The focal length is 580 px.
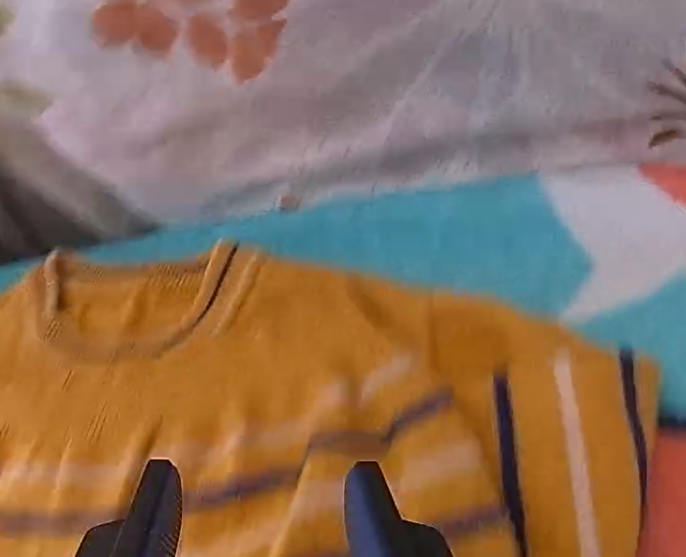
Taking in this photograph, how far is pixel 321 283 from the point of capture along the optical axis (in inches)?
9.16

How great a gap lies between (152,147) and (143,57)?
53mm

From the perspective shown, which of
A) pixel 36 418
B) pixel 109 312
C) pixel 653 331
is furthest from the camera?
pixel 109 312

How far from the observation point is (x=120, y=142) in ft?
0.856

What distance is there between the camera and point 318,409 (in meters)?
0.193

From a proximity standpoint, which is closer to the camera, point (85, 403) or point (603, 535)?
point (603, 535)

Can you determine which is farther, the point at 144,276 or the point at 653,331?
the point at 144,276

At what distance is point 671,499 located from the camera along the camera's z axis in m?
0.147

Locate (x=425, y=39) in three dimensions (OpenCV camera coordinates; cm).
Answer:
(3.4, -9.1, 20.6)

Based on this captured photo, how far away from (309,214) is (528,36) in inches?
5.26

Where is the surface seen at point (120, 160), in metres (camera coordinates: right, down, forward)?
(-0.111, -0.061, 0.274)

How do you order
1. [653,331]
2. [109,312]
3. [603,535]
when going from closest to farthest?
[603,535], [653,331], [109,312]

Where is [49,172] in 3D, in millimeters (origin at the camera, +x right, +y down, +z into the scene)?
(-166, -64, 297)

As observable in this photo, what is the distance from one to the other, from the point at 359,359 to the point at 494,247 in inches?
3.13

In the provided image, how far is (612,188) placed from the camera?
23.2 centimetres

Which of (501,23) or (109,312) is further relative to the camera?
(109,312)

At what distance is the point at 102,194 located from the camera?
307mm

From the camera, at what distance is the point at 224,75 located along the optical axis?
0.740ft

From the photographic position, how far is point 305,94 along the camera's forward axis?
231 millimetres

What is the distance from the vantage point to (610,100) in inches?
8.69

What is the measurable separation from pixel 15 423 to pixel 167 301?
9.5 centimetres

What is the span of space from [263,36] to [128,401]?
160mm
